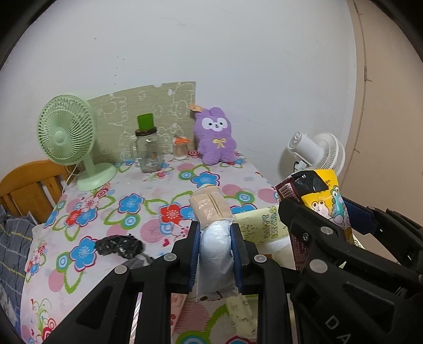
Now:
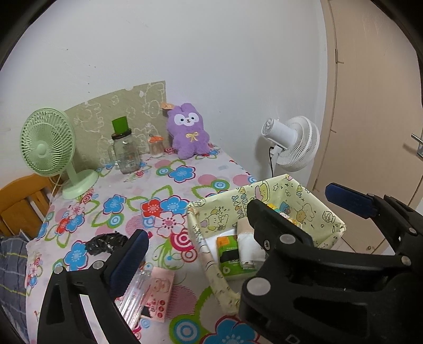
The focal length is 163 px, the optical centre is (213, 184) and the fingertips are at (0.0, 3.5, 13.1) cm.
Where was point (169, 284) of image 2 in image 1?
[182, 298]
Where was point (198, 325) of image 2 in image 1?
[207, 342]
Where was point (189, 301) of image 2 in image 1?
[201, 318]
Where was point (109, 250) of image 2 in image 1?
[120, 253]
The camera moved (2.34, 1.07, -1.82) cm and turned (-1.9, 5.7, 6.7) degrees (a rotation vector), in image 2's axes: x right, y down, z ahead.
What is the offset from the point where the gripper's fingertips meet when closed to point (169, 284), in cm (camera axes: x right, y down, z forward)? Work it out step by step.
Same point in image 1: (182, 298)
Lens distortion: too large to triangulate
Depth by eye ≈ 21.2 cm
Right of the camera ≈ -6.7 cm
Down from the camera ≈ 15.3 cm
From the fingertips = (right, down, depth) - fingertips = (-6.7, 15.3, 21.2) - (0.0, 3.5, 13.1) = (-6.7, 11.8, 8.1) cm
Would closing now pinch that exact spot? no
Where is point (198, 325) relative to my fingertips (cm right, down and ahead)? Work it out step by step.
Same point in image 1: (207, 342)
Lens distortion: too large to triangulate
Depth by eye ≈ 16.6 cm
Right of the camera ≈ -2.1 cm
Down from the camera ≈ 19.8 cm
From the fingertips = (right, down, depth) - fingertips = (-2.1, 19.8, 16.6) - (0.0, 3.5, 13.1) = (-2.1, 16.3, 3.5) cm
Would closing now pinch that exact spot? no
